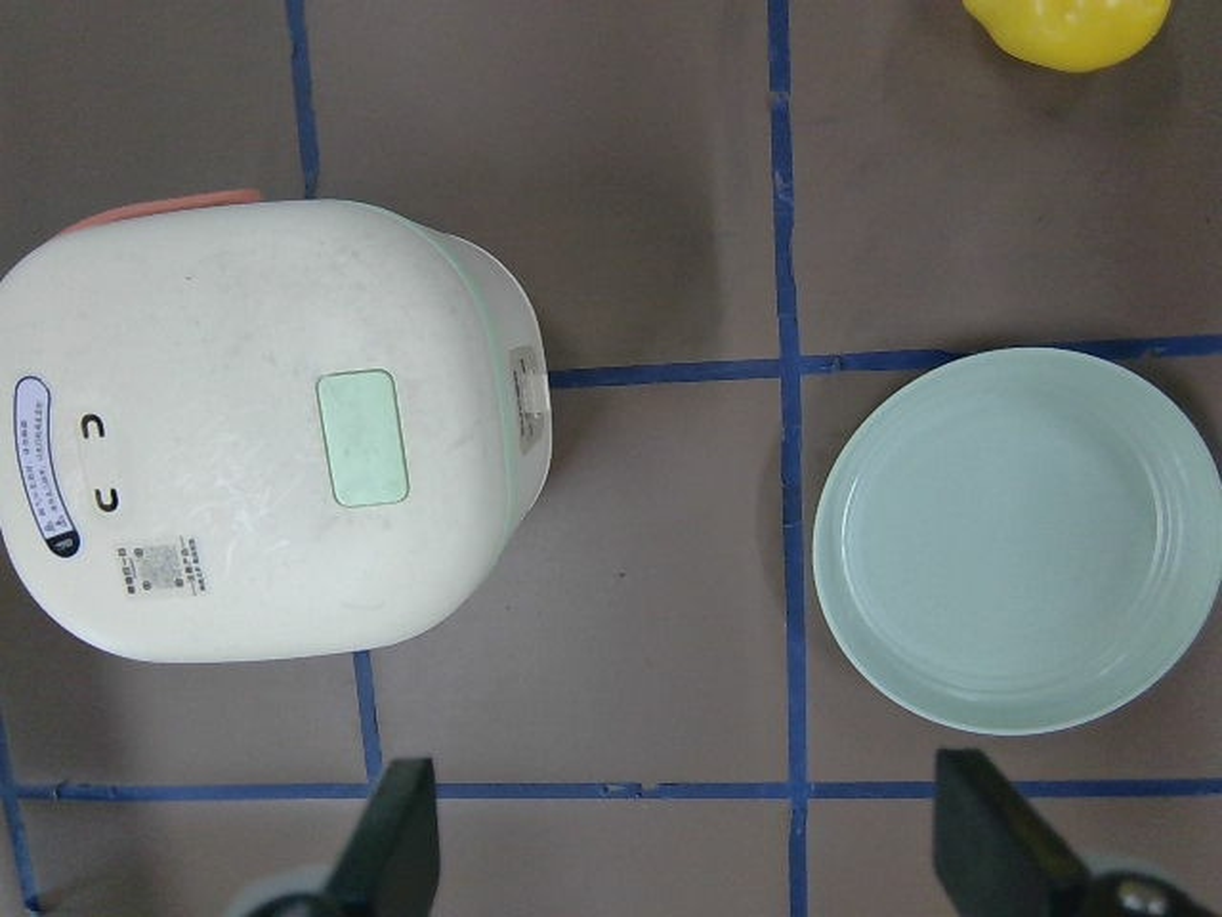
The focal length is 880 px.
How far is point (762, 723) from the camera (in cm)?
49.8
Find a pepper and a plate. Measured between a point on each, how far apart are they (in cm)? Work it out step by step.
Pepper: at (1075, 37), depth ≈ 38.6 cm
Plate: at (1020, 514), depth ≈ 45.6 cm
Offset across the image ≈ 21.5 cm
Depth offset = 45.6 - 38.6 = 7.0 cm
Straight-line distance = sqrt(offset across the image^2 + depth offset^2) = sqrt(21.5^2 + 7.0^2) = 22.6 cm
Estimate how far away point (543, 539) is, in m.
0.491
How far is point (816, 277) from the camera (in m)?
0.453
